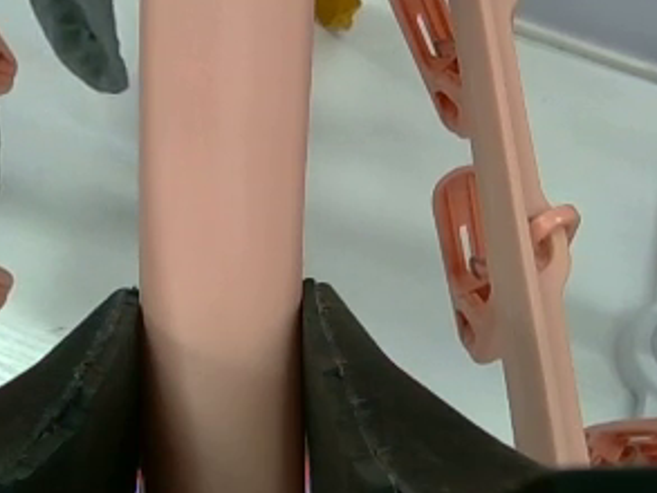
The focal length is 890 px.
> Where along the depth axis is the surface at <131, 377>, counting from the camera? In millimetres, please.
roughly 114 millimetres
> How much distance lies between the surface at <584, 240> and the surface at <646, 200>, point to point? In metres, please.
roughly 0.048 metres
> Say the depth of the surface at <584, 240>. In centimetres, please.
roughly 53.2 centimetres
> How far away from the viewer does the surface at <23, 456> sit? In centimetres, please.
roughly 7.7 centimetres
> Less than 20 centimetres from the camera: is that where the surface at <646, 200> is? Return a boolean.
false
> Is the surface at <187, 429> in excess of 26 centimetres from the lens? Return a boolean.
false
